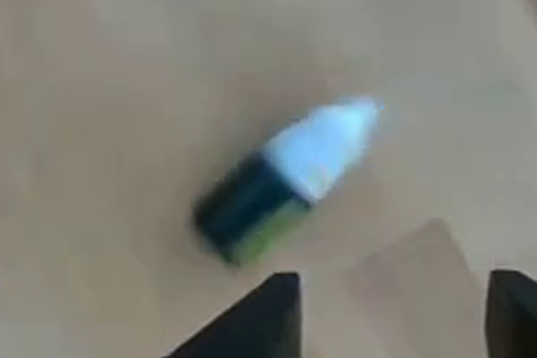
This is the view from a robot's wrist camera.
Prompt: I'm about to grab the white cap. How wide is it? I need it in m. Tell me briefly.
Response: It measures about 0.016 metres.

